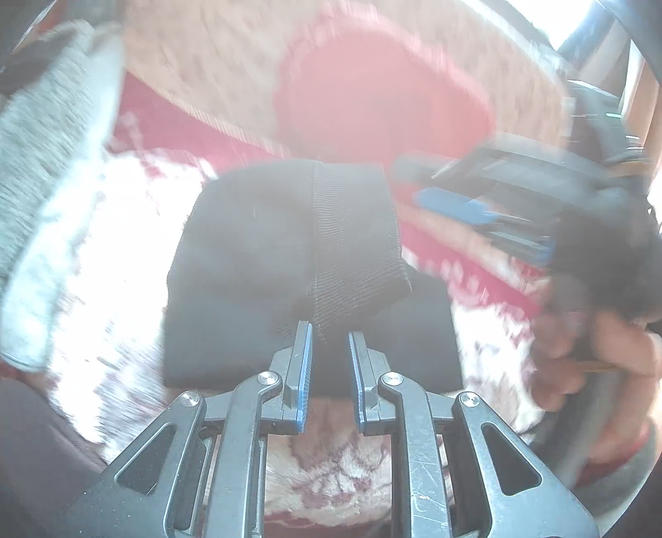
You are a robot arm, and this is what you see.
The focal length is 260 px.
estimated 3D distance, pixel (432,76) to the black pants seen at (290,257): 0.37 meters
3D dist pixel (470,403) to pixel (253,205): 0.16 meters
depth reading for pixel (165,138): 0.27 meters
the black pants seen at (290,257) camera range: 0.15 meters
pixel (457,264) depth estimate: 0.35 meters
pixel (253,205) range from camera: 0.16 meters
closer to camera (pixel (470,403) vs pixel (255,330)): Pixel (470,403)
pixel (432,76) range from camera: 0.28 meters
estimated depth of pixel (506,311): 0.34 meters
